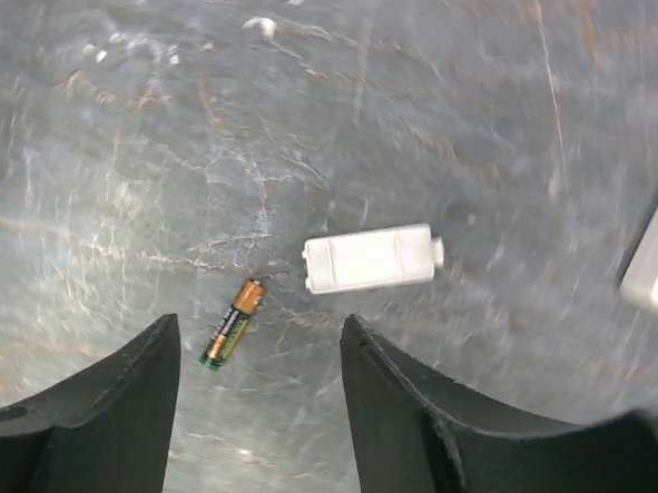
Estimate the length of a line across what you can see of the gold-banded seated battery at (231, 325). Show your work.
Physical size ≈ 4.4 cm
Endpoints: (209, 367), (257, 280)
Apparent size = √((257 - 209)² + (367 - 280)²) = 99 px
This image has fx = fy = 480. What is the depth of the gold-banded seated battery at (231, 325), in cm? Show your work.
Distance from the camera = focal length · physical size / apparent size = 480 · 4.4 / 99 = 21.3 cm
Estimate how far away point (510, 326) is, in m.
0.217
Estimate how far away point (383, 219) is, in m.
0.212
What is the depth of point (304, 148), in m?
0.209
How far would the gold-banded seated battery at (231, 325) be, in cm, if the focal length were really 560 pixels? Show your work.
Distance from the camera = focal length · physical size / apparent size = 560 · 4.4 / 99 = 24.9 cm
